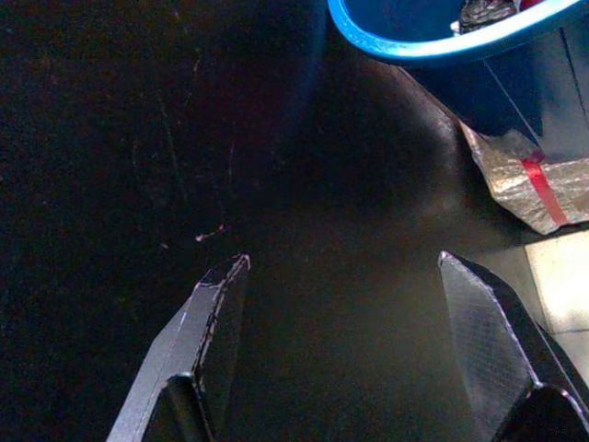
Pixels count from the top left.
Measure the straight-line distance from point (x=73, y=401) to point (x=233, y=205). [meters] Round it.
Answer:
around 0.11 meters
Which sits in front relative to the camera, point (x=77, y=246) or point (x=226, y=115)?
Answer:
point (x=77, y=246)
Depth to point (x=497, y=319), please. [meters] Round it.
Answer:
around 0.08 meters
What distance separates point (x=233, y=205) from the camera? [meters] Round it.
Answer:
around 0.20 meters
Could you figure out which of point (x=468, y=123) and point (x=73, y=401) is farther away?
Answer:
point (x=468, y=123)
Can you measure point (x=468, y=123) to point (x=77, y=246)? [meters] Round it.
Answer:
around 0.41 meters
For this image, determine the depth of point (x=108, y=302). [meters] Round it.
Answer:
around 0.14 meters
